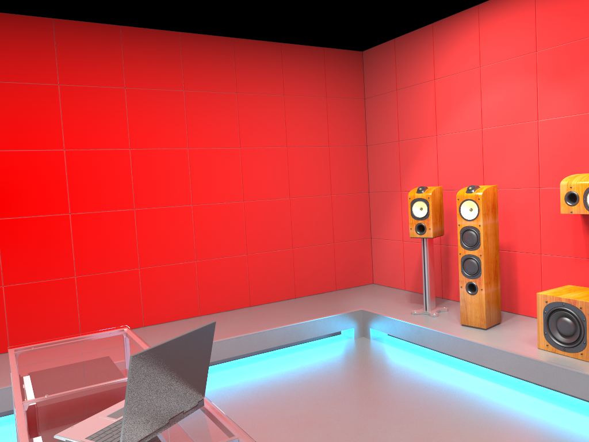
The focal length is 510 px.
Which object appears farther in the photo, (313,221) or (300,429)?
(313,221)

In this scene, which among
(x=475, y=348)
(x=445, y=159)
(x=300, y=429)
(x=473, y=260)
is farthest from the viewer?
(x=445, y=159)

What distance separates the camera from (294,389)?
11.3 feet

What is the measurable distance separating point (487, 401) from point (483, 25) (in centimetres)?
288

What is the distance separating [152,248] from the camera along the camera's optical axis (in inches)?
171

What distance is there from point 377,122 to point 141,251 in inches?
107

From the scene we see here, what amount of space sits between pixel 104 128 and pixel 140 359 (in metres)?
3.23

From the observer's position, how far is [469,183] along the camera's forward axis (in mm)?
4364

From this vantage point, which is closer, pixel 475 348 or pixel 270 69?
pixel 475 348

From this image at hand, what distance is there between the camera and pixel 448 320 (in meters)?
4.01

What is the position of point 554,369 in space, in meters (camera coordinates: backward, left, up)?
(-2.97, -1.52, -0.86)

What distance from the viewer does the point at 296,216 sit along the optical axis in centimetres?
507

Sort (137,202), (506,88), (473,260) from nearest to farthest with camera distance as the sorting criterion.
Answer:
(473,260) < (506,88) < (137,202)

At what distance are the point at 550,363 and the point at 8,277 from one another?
12.3 feet

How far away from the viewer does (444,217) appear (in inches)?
183

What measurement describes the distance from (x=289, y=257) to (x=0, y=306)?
249 centimetres

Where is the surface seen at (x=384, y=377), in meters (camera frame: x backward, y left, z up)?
(-3.57, -0.63, -1.09)

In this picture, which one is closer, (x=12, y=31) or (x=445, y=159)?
(x=12, y=31)

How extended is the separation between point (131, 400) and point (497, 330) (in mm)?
3055

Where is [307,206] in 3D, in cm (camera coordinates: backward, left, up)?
(-513, -13, 14)

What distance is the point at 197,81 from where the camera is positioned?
14.8 ft

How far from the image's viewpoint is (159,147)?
4346 millimetres

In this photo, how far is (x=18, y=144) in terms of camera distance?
3808mm
